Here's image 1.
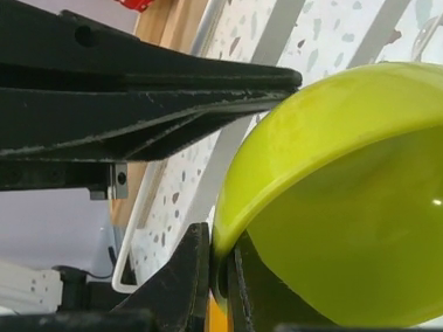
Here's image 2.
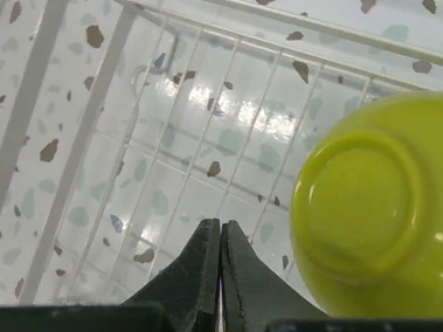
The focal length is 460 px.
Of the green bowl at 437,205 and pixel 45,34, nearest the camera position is the green bowl at 437,205.
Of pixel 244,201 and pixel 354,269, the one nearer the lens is pixel 354,269.
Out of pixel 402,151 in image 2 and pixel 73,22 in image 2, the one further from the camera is pixel 73,22 in image 2.
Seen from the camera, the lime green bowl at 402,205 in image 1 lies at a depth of seventeen centimetres.
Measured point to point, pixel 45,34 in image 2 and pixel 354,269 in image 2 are twenty centimetres apart.
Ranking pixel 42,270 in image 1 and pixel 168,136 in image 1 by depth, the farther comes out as pixel 42,270 in image 1.
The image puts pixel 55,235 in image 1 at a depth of one hundred two centimetres.
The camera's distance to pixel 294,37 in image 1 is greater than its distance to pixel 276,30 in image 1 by nineteen centimetres.
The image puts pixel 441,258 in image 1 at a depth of seventeen centimetres.
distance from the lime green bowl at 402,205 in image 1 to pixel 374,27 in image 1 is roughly ten centimetres
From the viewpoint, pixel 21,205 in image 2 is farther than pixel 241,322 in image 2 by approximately thirty-three centimetres.
